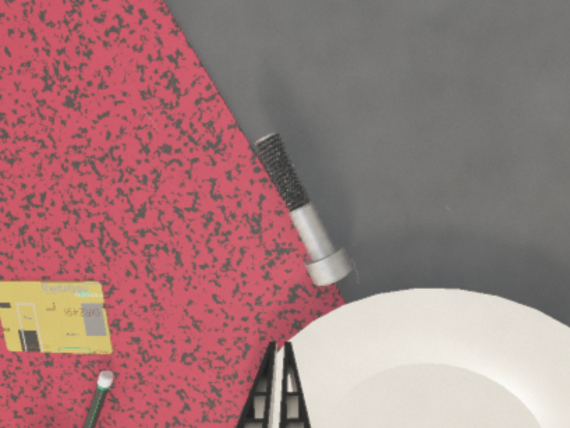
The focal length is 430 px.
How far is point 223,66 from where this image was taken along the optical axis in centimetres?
25.6

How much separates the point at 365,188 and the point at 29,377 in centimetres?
28.4

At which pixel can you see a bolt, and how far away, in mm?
[305, 216], 239 mm

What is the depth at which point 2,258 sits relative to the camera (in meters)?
0.313

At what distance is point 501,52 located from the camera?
22.3 cm

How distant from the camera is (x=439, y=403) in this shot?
25.9 cm

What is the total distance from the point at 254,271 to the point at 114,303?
0.104 metres

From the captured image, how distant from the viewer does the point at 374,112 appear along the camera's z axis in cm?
24.2

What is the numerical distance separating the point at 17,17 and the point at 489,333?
1.109ft

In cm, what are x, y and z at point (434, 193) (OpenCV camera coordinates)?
(8.5, -1.2, 24.3)

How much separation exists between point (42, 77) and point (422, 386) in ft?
0.998

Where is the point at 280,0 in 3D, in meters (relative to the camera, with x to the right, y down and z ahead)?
(-0.002, -0.118, 0.242)

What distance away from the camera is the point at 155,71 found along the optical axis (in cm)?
26.3

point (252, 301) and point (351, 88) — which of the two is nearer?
point (351, 88)

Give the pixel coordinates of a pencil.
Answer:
[94, 413]

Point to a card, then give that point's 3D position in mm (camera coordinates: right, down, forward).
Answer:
[53, 317], at (-164, 73, 312)

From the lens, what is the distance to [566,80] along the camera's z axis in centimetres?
21.9

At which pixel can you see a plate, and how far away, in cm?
[464,400], 25.6 cm

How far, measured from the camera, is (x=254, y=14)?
24.7 centimetres
